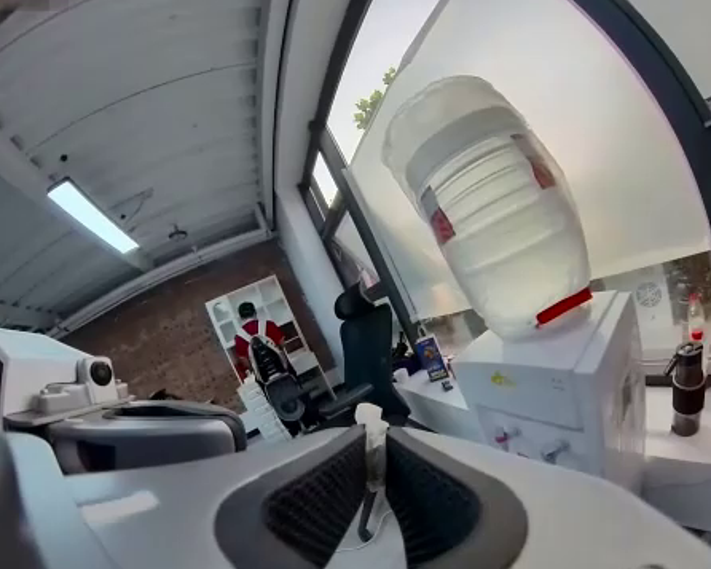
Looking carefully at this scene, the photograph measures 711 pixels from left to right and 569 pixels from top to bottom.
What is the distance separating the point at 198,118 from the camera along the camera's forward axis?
60.55 inches

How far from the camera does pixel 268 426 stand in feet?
7.551

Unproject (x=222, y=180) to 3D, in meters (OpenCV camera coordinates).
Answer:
(-1.408, -1.110, 2.346)

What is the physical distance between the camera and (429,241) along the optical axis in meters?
1.313

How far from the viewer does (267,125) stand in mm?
1780

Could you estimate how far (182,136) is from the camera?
62.69 inches

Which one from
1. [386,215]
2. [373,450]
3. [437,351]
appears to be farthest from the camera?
[386,215]

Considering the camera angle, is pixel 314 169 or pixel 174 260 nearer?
pixel 314 169

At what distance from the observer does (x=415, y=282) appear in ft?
5.159

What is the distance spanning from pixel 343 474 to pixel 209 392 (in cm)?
348.7

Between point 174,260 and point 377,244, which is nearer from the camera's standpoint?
point 377,244

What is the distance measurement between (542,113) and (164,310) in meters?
3.883

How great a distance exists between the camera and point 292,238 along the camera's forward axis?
2.757m

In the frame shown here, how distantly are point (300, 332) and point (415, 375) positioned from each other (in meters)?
1.913

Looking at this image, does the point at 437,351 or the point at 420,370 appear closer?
the point at 437,351

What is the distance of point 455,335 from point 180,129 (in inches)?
99.68

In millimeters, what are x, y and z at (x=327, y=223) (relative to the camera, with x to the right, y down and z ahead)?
(-279, -603, 2390)

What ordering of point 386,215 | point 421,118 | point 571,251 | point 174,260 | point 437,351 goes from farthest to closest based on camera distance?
1. point 174,260
2. point 386,215
3. point 437,351
4. point 421,118
5. point 571,251

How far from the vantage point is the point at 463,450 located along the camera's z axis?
6.5 cm

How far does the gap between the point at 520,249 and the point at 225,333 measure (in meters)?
3.197

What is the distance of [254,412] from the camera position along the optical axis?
7.677 ft

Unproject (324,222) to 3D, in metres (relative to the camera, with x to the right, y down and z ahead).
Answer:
(-0.319, -0.636, 2.453)

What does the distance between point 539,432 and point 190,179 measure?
292.4cm
